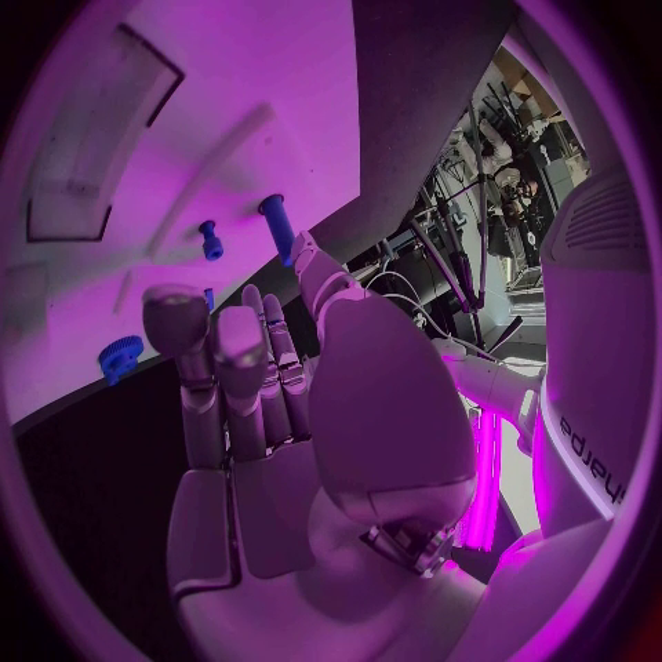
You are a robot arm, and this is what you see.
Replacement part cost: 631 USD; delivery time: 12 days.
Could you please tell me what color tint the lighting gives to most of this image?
The lighting gives most of the image a strong purple-magenta tint.
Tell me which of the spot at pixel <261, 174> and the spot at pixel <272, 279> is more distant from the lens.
The spot at pixel <272, 279> is further.
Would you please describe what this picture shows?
A robotic hand reaches toward a pale work surface holding several blue parts, with a cluttered room of equipment and cables in the background.
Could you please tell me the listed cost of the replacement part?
The replacement part costs 631 USD.
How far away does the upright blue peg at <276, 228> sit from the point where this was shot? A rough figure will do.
Estimated at 124mm.
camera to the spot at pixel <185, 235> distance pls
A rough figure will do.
The spot at pixel <185, 235> sits about 98mm away.
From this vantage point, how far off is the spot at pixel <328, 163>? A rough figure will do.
About 132mm from the camera.
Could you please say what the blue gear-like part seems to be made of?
It seems to be made of plastic.
